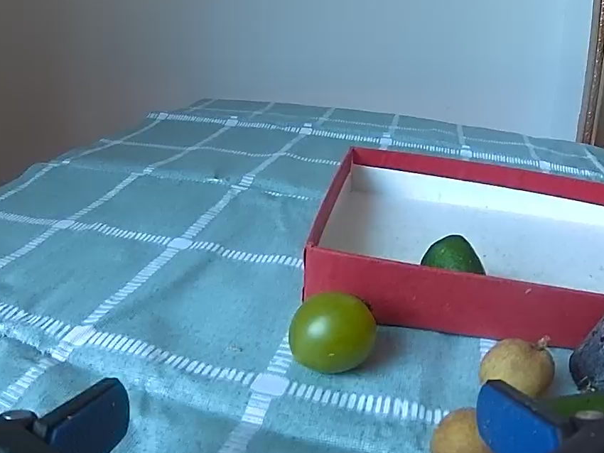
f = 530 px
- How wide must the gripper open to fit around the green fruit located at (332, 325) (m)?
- 0.033 m.
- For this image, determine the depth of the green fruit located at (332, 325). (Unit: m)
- 0.202 m.
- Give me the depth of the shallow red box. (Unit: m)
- 0.334 m.
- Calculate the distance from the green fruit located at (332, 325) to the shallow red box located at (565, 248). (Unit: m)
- 0.217 m.
